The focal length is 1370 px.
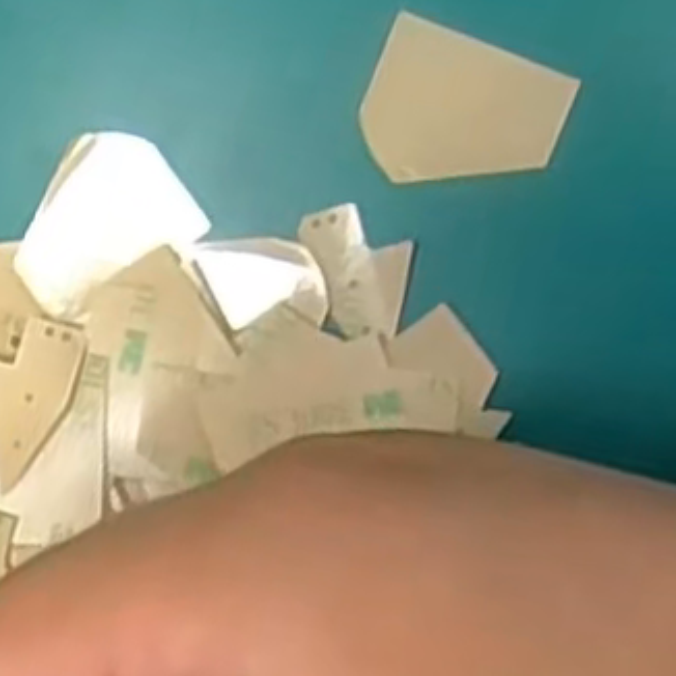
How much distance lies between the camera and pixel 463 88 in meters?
0.206

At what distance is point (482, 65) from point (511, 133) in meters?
0.011

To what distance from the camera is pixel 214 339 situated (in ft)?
0.693

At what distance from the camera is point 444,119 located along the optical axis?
0.679ft

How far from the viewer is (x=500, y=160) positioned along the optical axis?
8.11 inches

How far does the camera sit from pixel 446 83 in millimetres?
207

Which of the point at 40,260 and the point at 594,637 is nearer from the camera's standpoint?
the point at 594,637

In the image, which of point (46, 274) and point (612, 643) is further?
point (46, 274)

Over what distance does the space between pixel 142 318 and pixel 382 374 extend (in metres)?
0.038

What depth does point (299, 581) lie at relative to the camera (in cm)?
11.7

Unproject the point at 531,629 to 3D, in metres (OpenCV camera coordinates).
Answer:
(0.016, 0.023, 0.111)

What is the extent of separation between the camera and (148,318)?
212 millimetres

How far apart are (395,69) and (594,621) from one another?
11.6 centimetres

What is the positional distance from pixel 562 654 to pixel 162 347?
11.4 centimetres

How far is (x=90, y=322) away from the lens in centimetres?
21.2

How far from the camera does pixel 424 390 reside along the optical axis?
0.686 feet

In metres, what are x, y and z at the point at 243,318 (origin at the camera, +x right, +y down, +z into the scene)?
(-0.015, -0.003, 0.212)

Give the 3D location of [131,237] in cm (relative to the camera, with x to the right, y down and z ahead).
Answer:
(-3.2, -1.6, 21.2)
